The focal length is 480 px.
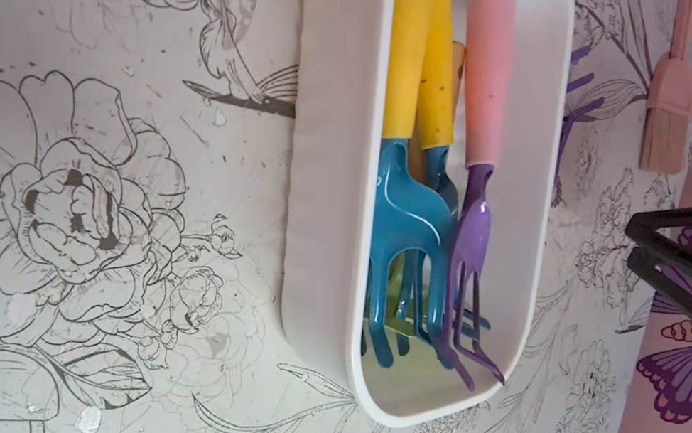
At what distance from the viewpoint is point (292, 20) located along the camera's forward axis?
10.14 inches

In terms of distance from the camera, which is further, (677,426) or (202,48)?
(677,426)

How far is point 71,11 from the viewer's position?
176 millimetres

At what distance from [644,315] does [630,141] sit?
227 mm

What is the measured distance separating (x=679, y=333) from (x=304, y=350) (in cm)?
66.3

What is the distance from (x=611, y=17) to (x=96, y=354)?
53.5cm

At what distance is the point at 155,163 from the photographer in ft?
0.670

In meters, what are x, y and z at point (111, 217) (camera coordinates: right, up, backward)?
(-0.101, 0.001, -0.190)

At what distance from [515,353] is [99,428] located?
244 millimetres

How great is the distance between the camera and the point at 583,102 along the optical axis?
511 mm

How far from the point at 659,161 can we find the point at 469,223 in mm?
457

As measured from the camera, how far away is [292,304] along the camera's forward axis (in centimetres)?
24.7

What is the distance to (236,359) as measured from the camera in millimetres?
243

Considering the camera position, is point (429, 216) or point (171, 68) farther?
point (429, 216)

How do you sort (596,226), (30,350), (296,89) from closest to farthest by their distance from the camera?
(30,350), (296,89), (596,226)

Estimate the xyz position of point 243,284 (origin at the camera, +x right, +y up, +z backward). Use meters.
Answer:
(-0.055, -0.033, -0.243)

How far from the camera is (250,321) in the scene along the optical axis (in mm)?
248

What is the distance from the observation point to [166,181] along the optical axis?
208 mm

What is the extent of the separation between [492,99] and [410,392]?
0.532 feet

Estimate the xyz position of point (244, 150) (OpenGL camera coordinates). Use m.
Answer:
(-0.053, 0.031, -0.239)

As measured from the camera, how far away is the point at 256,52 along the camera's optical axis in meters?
0.242

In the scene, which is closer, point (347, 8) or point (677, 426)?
point (347, 8)

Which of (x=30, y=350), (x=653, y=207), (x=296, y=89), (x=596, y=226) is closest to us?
(x=30, y=350)
